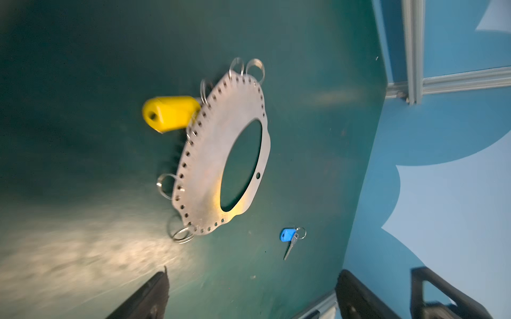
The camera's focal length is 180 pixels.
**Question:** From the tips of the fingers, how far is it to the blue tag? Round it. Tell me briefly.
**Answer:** The fingertips are 25 centimetres from the blue tag.

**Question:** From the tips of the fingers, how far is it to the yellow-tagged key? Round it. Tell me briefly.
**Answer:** The fingertips are 13 centimetres from the yellow-tagged key.

